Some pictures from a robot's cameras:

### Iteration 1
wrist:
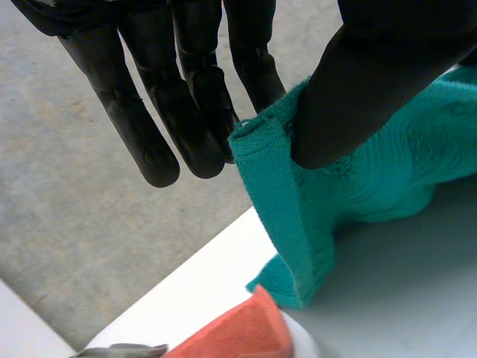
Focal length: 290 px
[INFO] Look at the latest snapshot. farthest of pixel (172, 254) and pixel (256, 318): Pixel (172, 254)

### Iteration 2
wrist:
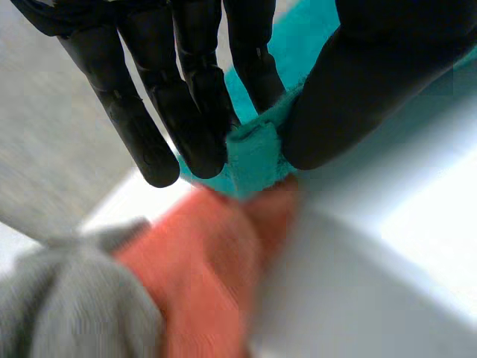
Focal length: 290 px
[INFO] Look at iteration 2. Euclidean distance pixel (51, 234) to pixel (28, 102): 24.9 centimetres
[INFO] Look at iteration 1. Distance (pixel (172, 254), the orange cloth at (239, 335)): 38.3 centimetres
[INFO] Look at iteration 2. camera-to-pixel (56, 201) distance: 55.2 centimetres
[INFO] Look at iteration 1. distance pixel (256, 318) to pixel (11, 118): 58.5 centimetres
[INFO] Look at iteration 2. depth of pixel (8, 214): 52.5 centimetres
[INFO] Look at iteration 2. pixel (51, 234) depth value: 56.6 centimetres
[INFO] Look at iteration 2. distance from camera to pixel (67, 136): 53.1 centimetres
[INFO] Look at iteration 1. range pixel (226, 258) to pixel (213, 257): 4.6 centimetres
